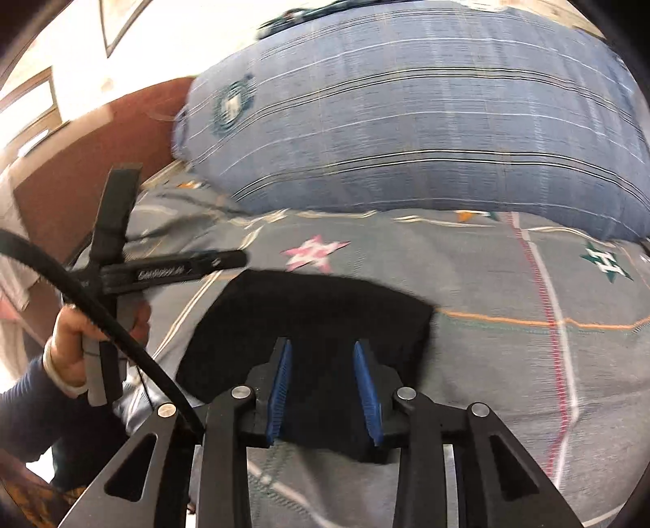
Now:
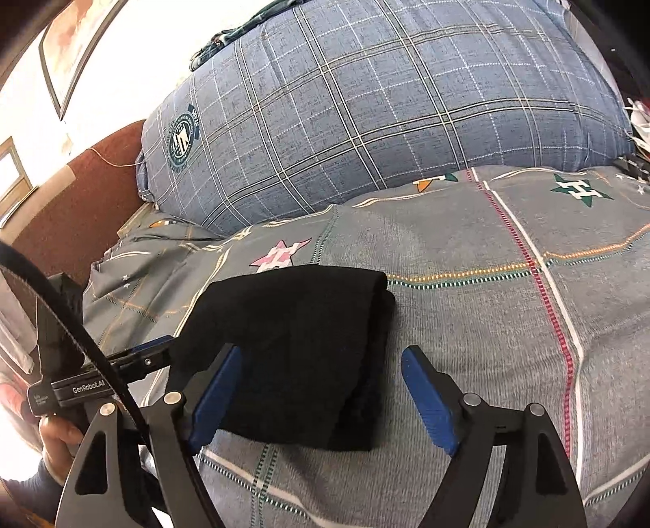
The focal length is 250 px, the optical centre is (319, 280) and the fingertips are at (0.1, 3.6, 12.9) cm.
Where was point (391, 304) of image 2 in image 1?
[427, 335]
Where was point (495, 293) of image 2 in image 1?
[516, 344]
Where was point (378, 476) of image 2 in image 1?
[386, 488]
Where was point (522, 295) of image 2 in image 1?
[538, 351]
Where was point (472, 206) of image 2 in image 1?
[509, 253]
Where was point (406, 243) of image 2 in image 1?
[444, 274]
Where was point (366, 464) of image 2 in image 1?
[378, 477]
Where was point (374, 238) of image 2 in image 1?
[414, 260]
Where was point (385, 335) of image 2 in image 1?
[418, 363]
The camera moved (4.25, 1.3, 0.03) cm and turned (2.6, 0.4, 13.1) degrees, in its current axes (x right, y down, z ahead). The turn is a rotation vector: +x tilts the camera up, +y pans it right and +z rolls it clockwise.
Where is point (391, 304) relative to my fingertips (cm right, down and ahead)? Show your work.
Same point in image 1: (427, 335)
Lens distortion: too large to triangulate
Depth ≈ 19.8 cm
Right of the camera ≈ 5.9 cm
Down from the camera ≈ 2.0 cm
From the fingertips = (right, down, depth) - fingertips = (5.9, 2.0, 19.8) - (0.1, 3.6, 12.9) = (5.8, -1.6, 6.9) cm
Between the fingers? no
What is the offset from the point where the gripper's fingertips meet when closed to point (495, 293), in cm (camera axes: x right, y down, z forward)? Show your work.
Same point in image 1: (516, 344)
Lens distortion: too large to triangulate
Depth ≈ 16.6 cm
Right of the camera ≈ 14.2 cm
Down from the camera ≈ 1.1 cm
From the fingertips = (right, down, depth) - fingertips = (14.2, 1.1, 16.6) - (0.1, 3.6, 12.9) = (14.1, -2.5, 3.7) cm
Between the fingers? no
